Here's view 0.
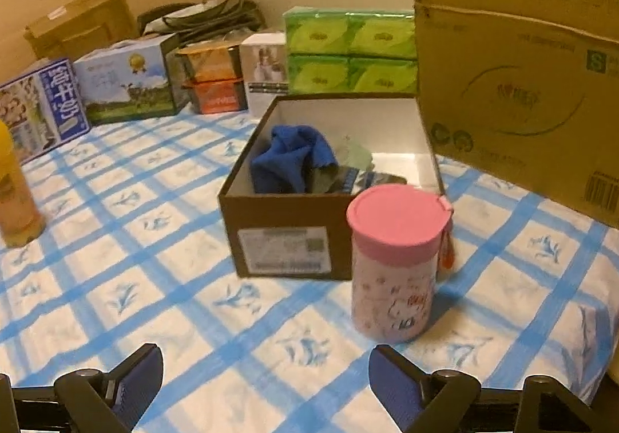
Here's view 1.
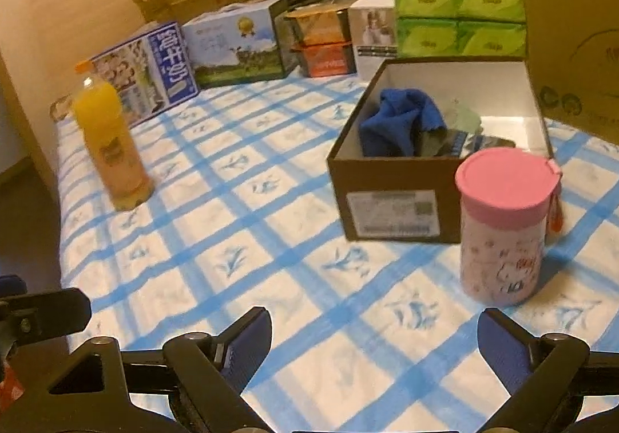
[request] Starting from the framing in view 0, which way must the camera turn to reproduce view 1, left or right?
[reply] Left
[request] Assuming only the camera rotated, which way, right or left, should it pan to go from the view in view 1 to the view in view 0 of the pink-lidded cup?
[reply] Right
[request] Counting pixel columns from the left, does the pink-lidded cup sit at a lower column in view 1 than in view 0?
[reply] No
